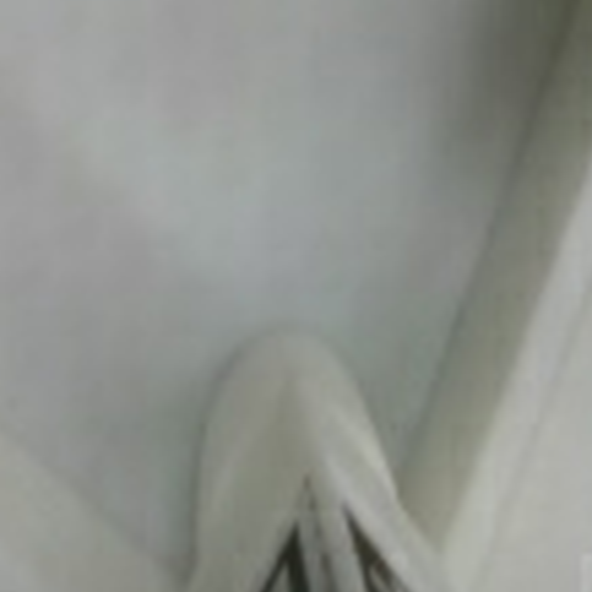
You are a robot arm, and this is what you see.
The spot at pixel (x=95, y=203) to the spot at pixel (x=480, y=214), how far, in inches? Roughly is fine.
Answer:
About 3 inches
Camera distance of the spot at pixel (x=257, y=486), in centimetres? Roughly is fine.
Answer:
About 12 centimetres
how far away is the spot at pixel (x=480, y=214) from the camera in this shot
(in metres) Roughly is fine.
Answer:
About 0.16 metres
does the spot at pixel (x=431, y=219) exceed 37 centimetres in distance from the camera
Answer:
No
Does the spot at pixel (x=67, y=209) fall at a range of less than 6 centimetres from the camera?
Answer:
No
